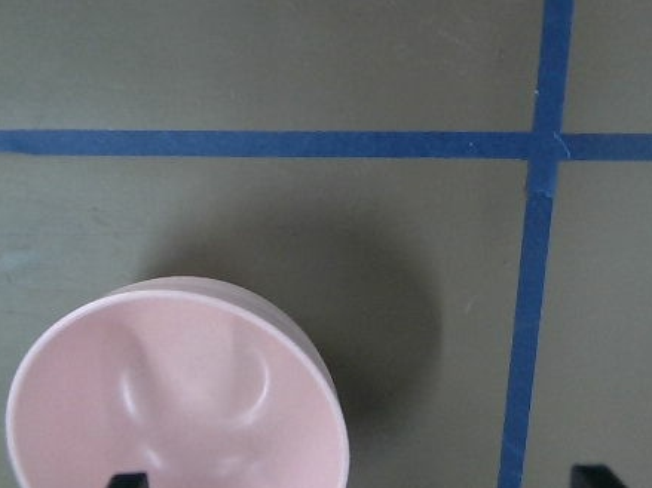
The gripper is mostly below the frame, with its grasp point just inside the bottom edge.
from the fingertips, is the bowl at [180, 380] under 40 cm away
Yes or no? Yes.
